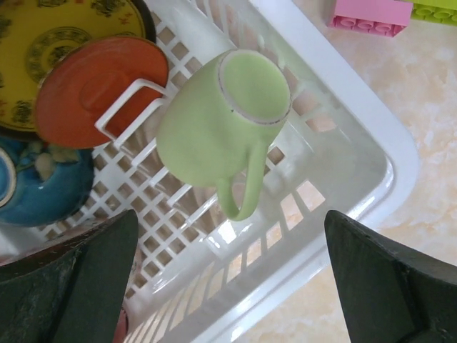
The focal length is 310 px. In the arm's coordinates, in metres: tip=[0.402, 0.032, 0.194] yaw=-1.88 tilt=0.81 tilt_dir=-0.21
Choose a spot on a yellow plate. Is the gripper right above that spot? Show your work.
Yellow plate: at (20, 33)
Where the gripper would land: (243, 196)
Gap right in the picture ≈ -0.147 m
Gap up in the picture ≈ 0.108 m
Picture right, in the arm's axes = (cos(yaw), sin(yaw)) = (cos(-1.88), sin(-1.88)) = (-0.304, -0.953)
Picture up, in the arm's axes = (-sin(yaw), cos(yaw)) = (0.953, -0.304)
Move = gap right · picture right + gap up · picture up = -0.147 · (-0.304, -0.953) + 0.108 · (0.953, -0.304) = (0.148, 0.107) m
Target = tip + move = (0.402, 0.032) + (0.148, 0.107) = (0.550, 0.139) m
Distance to move = √(0.148² + 0.107²) = 0.183 m
Lined up (within 0.02 m)? 0.183 ≥ 0.02, so no
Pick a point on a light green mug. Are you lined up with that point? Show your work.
Light green mug: at (223, 119)
Where the gripper would land: (243, 196)
Gap right in the picture ≈ -0.011 m
Gap up in the picture ≈ 0.051 m
Picture right, in the arm's axes = (cos(yaw), sin(yaw)) = (cos(-1.88), sin(-1.88)) = (-0.304, -0.953)
Picture up, in the arm's axes = (-sin(yaw), cos(yaw)) = (0.953, -0.304)
Move = gap right · picture right + gap up · picture up = -0.011 · (-0.304, -0.953) + 0.051 · (0.953, -0.304) = (0.052, -0.005) m
Target = tip + move = (0.402, 0.032) + (0.052, -0.005) = (0.454, 0.027) m
Distance to move = √(0.052² + (-0.005)²) = 0.052 m
Lined up (within 0.02 m)? 0.052 ≥ 0.02, so no
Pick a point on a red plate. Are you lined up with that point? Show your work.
Red plate: at (89, 78)
Where the gripper would land: (243, 196)
Gap right in the picture ≈ -0.119 m
Gap up in the picture ≈ 0.086 m
Picture right, in the arm's axes = (cos(yaw), sin(yaw)) = (cos(-1.88), sin(-1.88)) = (-0.304, -0.953)
Picture up, in the arm's axes = (-sin(yaw), cos(yaw)) = (0.953, -0.304)
Move = gap right · picture right + gap up · picture up = -0.119 · (-0.304, -0.953) + 0.086 · (0.953, -0.304) = (0.118, 0.087) m
Target = tip + move = (0.402, 0.032) + (0.118, 0.087) = (0.520, 0.119) m
Distance to move = √(0.118² + 0.087²) = 0.147 m
Lined up (within 0.02 m)? 0.147 ≥ 0.02, so no
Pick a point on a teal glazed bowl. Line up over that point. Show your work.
Teal glazed bowl: at (22, 180)
Where the gripper would land: (243, 196)
Gap right in the picture ≈ -0.194 m
Gap up in the picture ≈ 0.006 m
Picture right, in the arm's axes = (cos(yaw), sin(yaw)) = (cos(-1.88), sin(-1.88)) = (-0.304, -0.953)
Picture up, in the arm's axes = (-sin(yaw), cos(yaw)) = (0.953, -0.304)
Move = gap right · picture right + gap up · picture up = -0.194 · (-0.304, -0.953) + 0.006 · (0.953, -0.304) = (0.065, 0.183) m
Target = tip + move = (0.402, 0.032) + (0.065, 0.183) = (0.467, 0.215) m
Distance to move = √(0.065² + 0.183²) = 0.194 m
Lined up before the move (within 0.02 m)? 0.194 ≥ 0.02, so no
